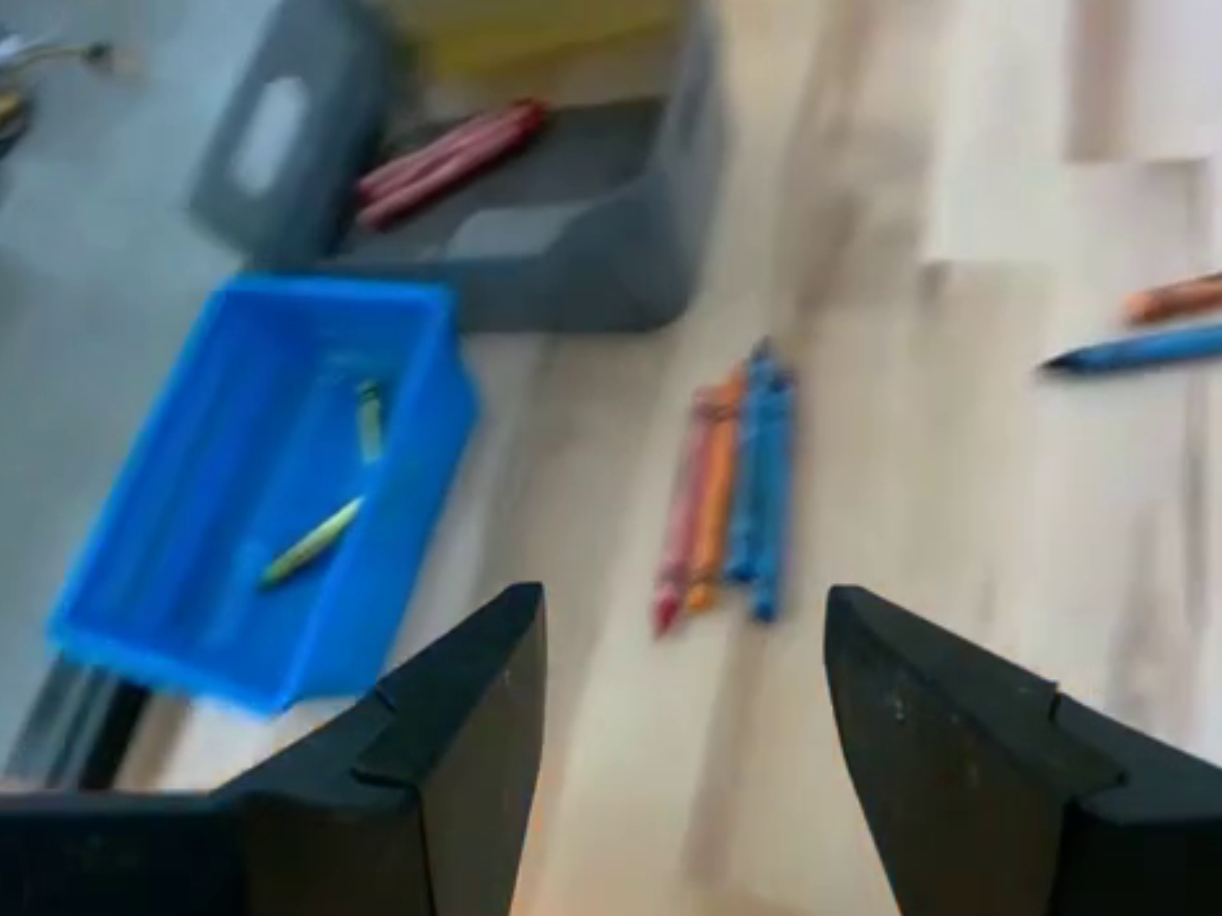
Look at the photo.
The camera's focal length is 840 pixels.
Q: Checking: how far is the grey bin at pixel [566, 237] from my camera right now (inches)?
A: approx. 10.8 inches
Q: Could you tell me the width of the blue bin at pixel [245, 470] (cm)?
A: approx. 11.6 centimetres
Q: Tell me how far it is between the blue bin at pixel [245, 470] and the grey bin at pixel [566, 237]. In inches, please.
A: approx. 6.9 inches
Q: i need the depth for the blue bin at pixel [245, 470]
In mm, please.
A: approx. 350 millimetres
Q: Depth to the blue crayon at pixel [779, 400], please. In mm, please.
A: approx. 294 millimetres
